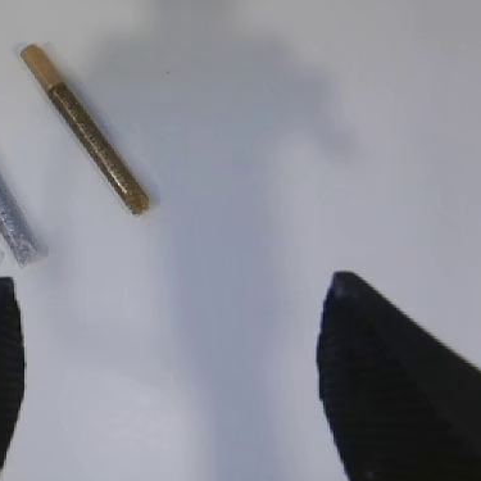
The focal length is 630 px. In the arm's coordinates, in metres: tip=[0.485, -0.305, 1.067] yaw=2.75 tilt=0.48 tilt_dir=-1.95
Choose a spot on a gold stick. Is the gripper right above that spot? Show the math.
Gold stick: at (85, 130)
Spot straight below the gripper: (163, 223)
Gap right in the image: about -0.048 m
Gap up in the image: about 0.059 m
Image right, in the arm's axes = (cos(yaw), sin(yaw)) = (cos(2.75), sin(2.75)) = (-0.924, 0.382)
Image up, in the arm's axes = (-sin(yaw), cos(yaw)) = (-0.382, -0.924)
Move = gap right * image right + gap up * image up = -0.048 * (-0.924, 0.382) + 0.059 * (-0.382, -0.924) = (0.022, -0.073) m
Goal = tip + move = (0.485, -0.305) + (0.022, -0.073) = (0.507, -0.378) m
Length of the move = sqrt(0.022^2 + (-0.073)^2) = 0.076 m
Lined up (within 0.02 m)? 0.076 >= 0.02, so no
